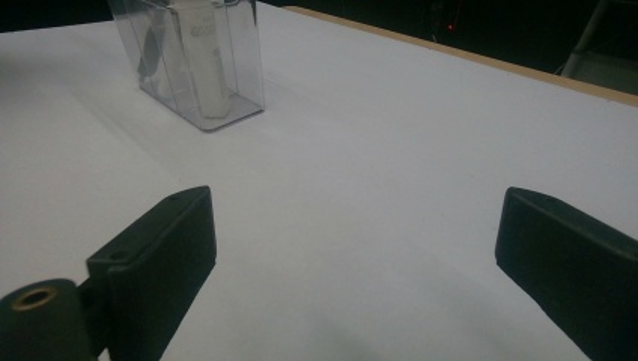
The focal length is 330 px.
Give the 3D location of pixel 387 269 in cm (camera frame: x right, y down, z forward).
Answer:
(3.3, 4.3, 15.5)

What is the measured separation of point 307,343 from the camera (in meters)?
0.13

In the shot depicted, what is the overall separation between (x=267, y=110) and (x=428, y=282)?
194 millimetres

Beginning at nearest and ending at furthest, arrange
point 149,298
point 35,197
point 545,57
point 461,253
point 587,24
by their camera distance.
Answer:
1. point 149,298
2. point 461,253
3. point 35,197
4. point 587,24
5. point 545,57

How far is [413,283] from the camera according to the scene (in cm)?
15.0

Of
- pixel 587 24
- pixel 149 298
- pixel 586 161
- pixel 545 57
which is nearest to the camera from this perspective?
pixel 149 298

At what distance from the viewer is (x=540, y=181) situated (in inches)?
8.34

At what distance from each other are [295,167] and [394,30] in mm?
1611

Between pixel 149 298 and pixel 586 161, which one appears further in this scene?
pixel 586 161

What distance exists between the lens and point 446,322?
5.30 inches

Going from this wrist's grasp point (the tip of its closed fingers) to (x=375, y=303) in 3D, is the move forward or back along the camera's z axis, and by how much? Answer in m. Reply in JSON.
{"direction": "forward", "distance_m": 0.029}

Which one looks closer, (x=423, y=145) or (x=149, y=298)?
(x=149, y=298)

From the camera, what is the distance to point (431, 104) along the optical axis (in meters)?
0.30

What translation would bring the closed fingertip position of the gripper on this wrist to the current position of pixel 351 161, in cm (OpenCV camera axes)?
(1.3, -1.9, 11.4)

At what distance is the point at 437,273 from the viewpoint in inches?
6.07

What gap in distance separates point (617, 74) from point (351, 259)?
5.492ft

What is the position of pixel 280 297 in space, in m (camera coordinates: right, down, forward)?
(-0.017, 0.051, 0.143)

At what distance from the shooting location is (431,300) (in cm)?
14.3

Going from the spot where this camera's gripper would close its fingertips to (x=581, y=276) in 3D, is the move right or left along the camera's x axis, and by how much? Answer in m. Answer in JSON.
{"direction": "right", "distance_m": 0.046}

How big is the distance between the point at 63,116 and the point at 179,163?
132 mm

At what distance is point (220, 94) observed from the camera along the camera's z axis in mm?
240

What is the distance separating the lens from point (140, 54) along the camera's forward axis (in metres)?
0.27

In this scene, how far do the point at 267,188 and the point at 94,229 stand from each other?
95mm

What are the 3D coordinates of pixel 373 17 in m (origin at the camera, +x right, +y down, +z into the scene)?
(0.258, -0.767, 1.532)

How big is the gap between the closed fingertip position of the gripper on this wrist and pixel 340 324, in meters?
0.06

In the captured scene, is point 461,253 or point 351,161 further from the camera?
point 351,161
